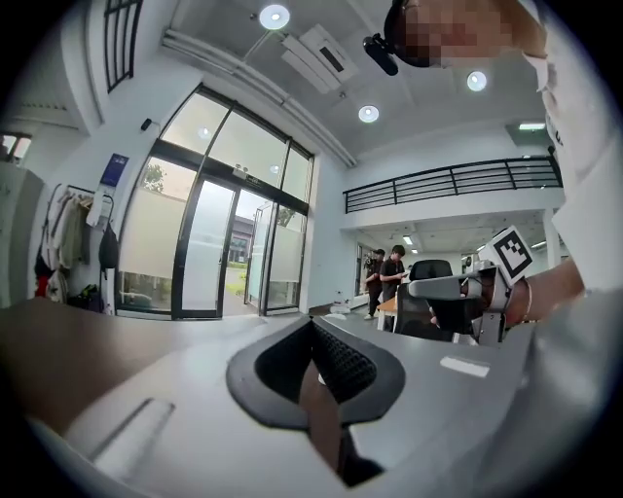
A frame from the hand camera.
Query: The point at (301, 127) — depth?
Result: 123.8 inches.
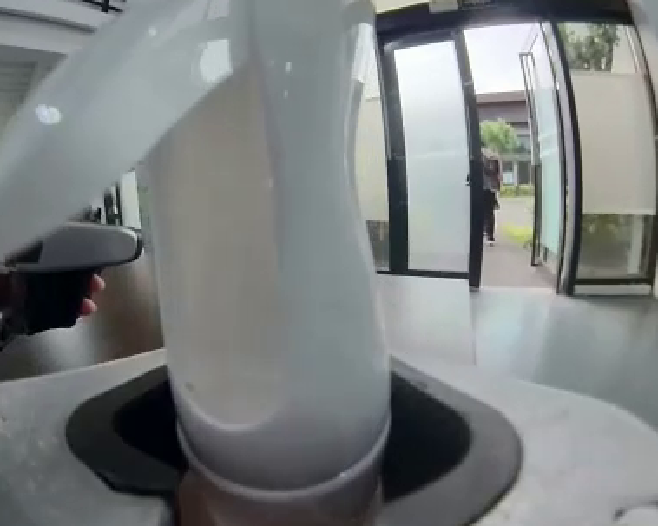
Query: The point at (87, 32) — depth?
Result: 43.0 inches.
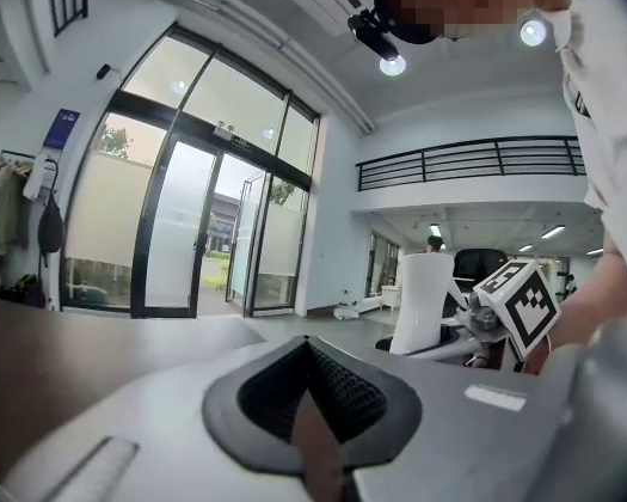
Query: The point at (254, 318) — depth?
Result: 103.4 inches.
